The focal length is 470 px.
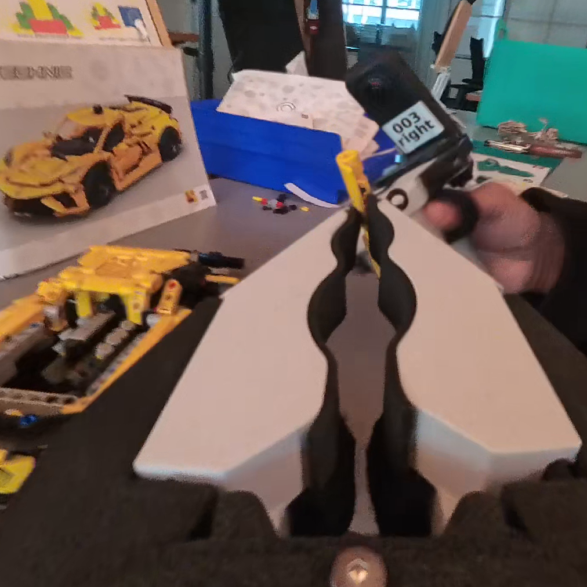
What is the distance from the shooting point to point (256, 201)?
65.2 cm

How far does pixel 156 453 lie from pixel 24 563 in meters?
0.017

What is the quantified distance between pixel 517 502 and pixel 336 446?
8.83 inches

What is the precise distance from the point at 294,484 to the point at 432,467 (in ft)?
0.069

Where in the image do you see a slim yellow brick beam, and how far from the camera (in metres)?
[353, 184], 0.136 metres

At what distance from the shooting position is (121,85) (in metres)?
0.508

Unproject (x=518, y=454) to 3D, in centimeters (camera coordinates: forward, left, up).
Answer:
(6.4, -3.2, -2.2)

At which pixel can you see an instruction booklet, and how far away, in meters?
[65,147], 0.465 meters

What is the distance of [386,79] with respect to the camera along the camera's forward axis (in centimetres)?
31.8

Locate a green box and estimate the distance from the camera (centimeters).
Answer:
[551, 95], 122.2 centimeters

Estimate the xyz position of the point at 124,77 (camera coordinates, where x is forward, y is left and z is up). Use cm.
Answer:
(50.8, 17.2, 23.1)

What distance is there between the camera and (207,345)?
88 millimetres

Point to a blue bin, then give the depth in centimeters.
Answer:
[271,147], 66.2 centimeters

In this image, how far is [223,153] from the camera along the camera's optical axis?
0.715 meters

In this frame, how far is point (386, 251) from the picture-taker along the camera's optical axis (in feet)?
0.382

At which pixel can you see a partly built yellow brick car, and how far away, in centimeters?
(17, 363), 29.8 centimeters

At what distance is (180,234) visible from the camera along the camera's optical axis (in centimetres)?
54.3

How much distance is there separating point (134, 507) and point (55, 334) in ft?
0.954

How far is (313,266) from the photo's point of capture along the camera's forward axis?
0.104 metres
